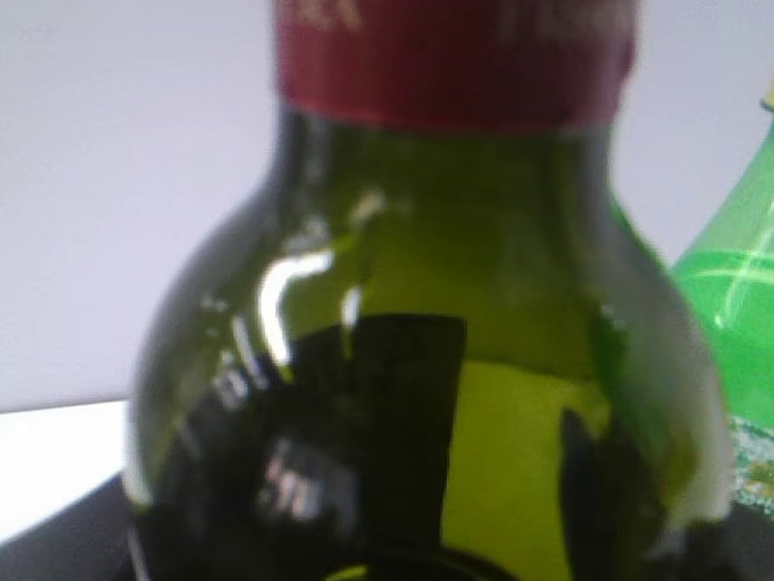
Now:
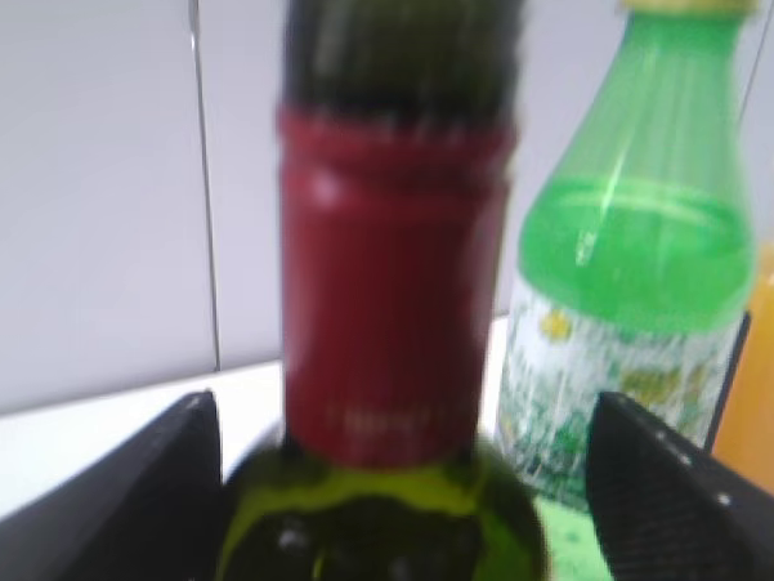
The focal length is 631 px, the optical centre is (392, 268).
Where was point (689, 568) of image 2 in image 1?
on the gripper
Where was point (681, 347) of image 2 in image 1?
out of view
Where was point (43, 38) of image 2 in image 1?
[215, 71]
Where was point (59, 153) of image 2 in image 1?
[223, 173]
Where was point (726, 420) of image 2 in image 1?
out of view
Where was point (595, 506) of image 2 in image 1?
on the gripper
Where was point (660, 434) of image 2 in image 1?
on the gripper
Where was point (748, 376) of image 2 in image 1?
out of view
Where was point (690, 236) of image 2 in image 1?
out of view
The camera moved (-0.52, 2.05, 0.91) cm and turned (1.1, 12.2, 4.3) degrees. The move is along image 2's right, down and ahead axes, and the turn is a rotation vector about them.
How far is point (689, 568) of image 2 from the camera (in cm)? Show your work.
Match in image 1: it moves with the camera, so can't triangulate
Estimated depth ≈ 8.2 cm
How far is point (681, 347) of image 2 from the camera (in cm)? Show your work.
Match in image 1: out of view, so can't triangulate
Estimated depth ≈ 15.9 cm
